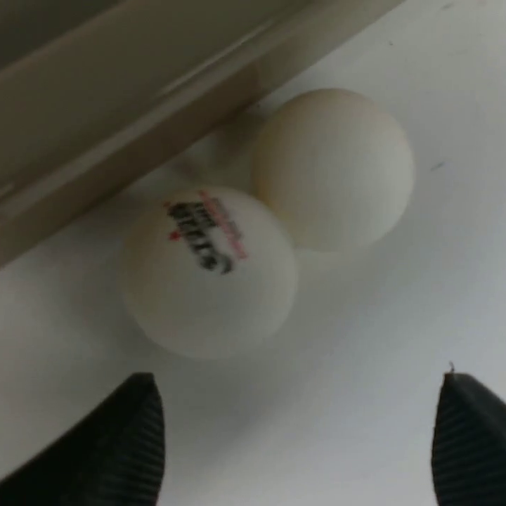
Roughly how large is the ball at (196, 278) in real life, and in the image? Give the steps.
True size ~ 3.9 cm
Edges: (131, 313), (286, 231)
Size in the image = sqrt((286 - 131)**2 + (313 - 231)**2) = 175 px
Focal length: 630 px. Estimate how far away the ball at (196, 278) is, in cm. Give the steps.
Depth = focal length * true size / size in the image = 630 * 3.9 / 175 = 14.0 cm
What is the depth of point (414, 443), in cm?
16.2
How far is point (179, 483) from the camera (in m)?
0.152
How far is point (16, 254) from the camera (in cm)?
15.9
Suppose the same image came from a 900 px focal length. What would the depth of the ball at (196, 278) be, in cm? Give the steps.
Depth = focal length * true size / size in the image = 900 * 3.9 / 175 = 20.1 cm
